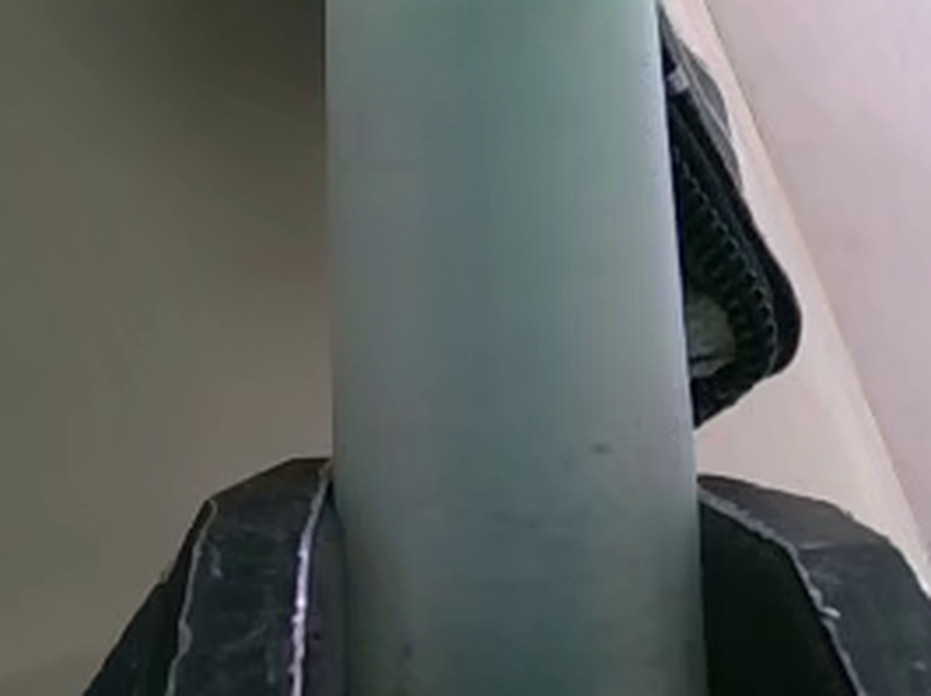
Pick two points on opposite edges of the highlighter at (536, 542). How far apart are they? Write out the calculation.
Real size ~ 2.1 cm
Edges: (343, 548), (697, 538)
Size in pixels = sqrt((697 - 343)**2 + (548 - 538)**2) = 354 px
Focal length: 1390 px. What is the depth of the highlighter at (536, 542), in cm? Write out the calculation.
Depth = focal length * real size / size in pixels = 1390 * 2.1 / 354 = 8.2 cm
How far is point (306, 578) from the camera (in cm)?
7.7
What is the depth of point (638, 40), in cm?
9.3
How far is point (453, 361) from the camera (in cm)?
8.5
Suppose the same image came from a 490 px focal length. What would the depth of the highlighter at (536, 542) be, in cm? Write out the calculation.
Depth = focal length * real size / size in pixels = 490 * 2.1 / 354 = 2.9 cm
